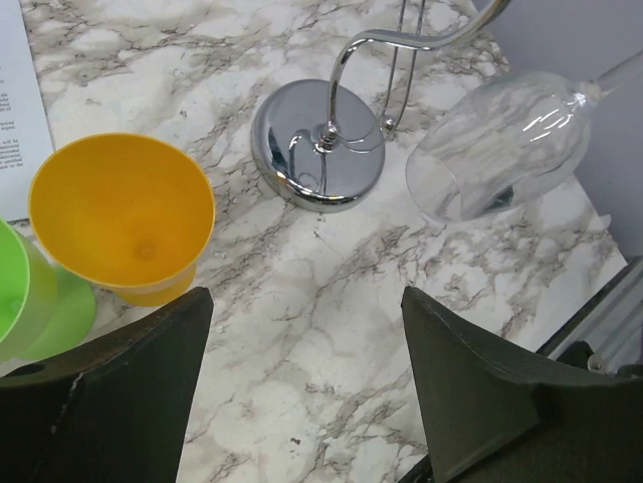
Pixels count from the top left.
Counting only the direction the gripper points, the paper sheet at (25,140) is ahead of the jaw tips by 20.2 centimeters.
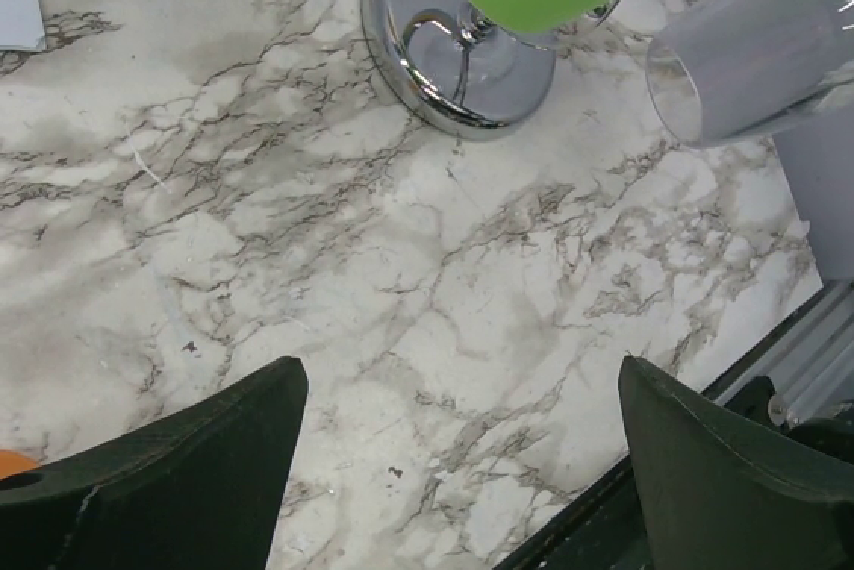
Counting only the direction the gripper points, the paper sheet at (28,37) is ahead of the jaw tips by 19.2 centimeters.
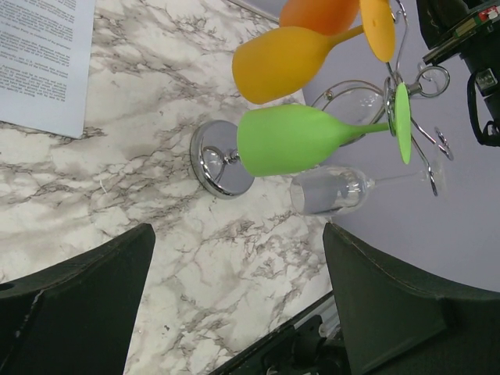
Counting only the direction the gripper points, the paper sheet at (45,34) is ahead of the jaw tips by 32.6 centimeters.
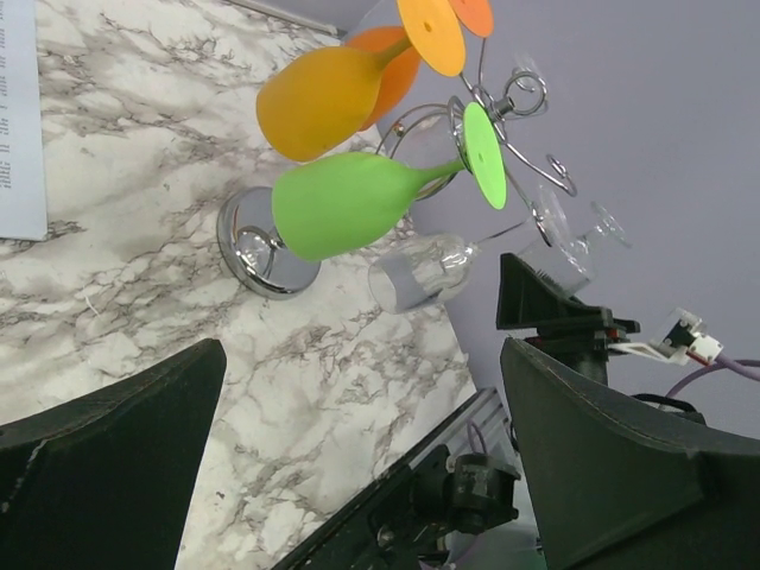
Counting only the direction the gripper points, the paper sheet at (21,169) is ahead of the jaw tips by 26.2 centimeters.
